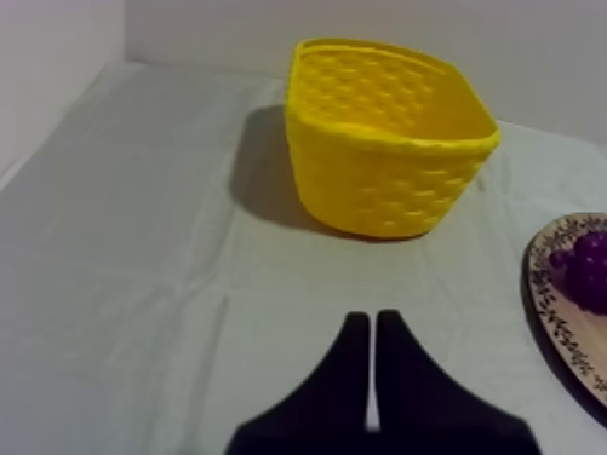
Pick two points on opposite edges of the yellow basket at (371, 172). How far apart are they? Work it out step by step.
Physical span: about 17.2 cm
Edges: (286, 126), (488, 157)
Apparent span = sqrt((488 - 286)^2 + (157 - 126)^2) = 204 px
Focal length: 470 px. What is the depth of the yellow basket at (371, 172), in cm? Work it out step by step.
Distance = focal length * physical span / apparent span = 470 * 17.2 / 204 = 39.6 cm
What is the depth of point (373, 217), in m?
0.411
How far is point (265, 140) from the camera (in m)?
0.534
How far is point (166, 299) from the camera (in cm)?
33.8
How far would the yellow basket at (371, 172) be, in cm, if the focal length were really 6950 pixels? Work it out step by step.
Distance = focal length * physical span / apparent span = 6950 * 17.2 / 204 = 586.0 cm
